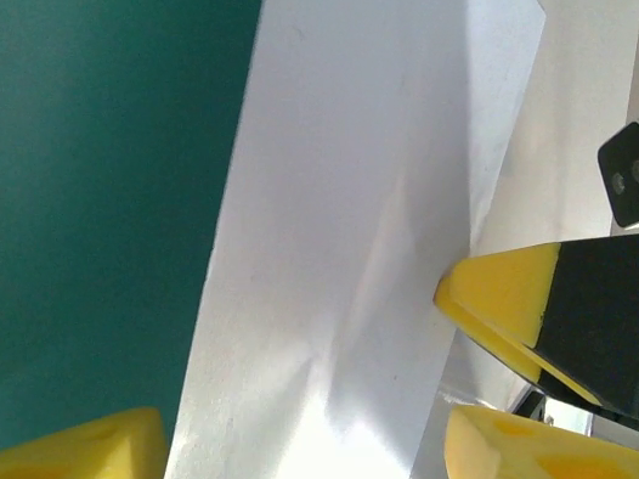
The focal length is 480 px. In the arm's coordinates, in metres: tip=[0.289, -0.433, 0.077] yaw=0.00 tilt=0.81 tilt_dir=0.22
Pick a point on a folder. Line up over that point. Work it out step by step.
Folder: pixel (54, 180)
Going straight down, the gripper lands at: (162, 342)
Gap right in the image ≈ -0.022 m
Gap up in the image ≈ 0.047 m
Image right, in the arm's axes = (cos(yaw), sin(yaw)) = (cos(0.00), sin(0.00)) = (1.000, 0.000)
Image up, in the arm's axes = (-sin(yaw), cos(yaw)) = (0.000, 1.000)
Move = gap right × image right + gap up × image up = -0.022 × (1.000, 0.000) + 0.047 × (0.000, 1.000) = (-0.022, 0.047) m
Goal = tip + move = (0.289, -0.433) + (-0.022, 0.047) = (0.267, -0.386) m
Length of the move = √((-0.022)² + 0.047²) = 0.052 m
Already lined up (within 0.02 m)? 0.052 ≥ 0.02, so no
